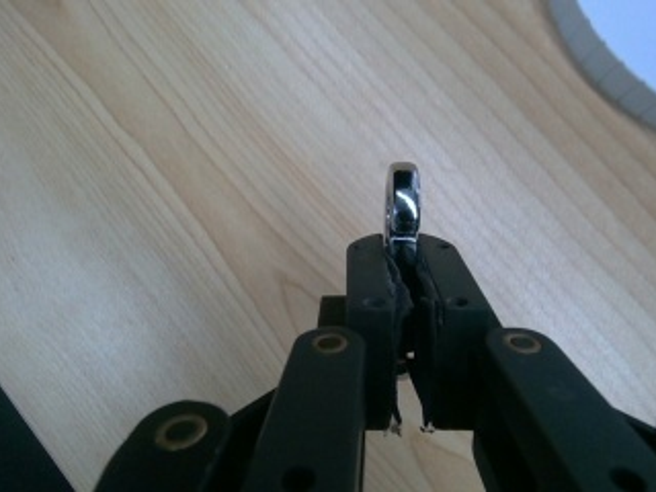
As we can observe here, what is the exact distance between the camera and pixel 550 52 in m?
0.167

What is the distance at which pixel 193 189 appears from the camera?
0.554 ft

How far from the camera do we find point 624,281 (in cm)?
15.5

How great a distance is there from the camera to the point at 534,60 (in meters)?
0.167

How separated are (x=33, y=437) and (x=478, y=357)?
16.0cm

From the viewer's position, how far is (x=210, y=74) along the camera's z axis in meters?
0.174

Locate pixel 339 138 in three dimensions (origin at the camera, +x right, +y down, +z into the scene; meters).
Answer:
(0.005, -0.041, 0.168)

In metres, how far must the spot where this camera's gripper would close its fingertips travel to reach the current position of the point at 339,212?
0.058

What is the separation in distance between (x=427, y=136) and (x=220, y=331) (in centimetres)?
10.4

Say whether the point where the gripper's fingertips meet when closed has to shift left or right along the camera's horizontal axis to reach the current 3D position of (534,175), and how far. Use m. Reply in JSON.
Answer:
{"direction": "right", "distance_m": 0.060}

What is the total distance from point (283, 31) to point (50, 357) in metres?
0.148

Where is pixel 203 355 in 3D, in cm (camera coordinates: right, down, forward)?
(-4.3, 3.9, 16.1)

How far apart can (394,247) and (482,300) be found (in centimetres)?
2.8

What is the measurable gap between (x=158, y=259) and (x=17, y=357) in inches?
2.35

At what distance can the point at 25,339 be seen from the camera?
16.6 centimetres

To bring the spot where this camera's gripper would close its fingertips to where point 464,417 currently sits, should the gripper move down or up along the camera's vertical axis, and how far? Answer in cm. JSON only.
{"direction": "down", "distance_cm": 2.5}

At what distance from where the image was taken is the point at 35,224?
6.73 inches

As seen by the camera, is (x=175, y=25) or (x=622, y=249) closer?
(x=622, y=249)

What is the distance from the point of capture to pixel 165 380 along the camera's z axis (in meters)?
0.161

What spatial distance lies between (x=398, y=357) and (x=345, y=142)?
0.327ft

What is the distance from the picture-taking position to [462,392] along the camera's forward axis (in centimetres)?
7.9

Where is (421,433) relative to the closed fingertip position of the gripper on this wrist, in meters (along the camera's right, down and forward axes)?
(0.016, 0.059, 0.041)

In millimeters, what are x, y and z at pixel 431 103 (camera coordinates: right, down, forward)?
(40, -54, 168)
